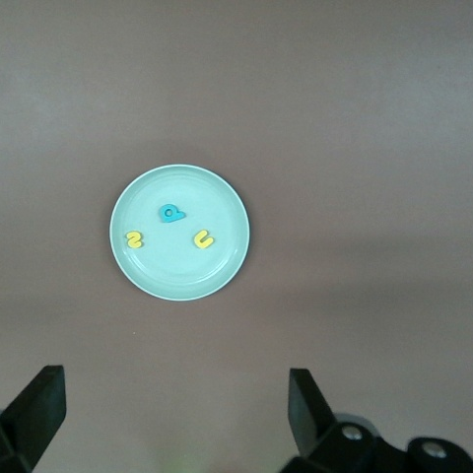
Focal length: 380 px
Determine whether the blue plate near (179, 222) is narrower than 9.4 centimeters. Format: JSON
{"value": false}

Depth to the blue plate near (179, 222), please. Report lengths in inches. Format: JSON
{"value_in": 22.1}

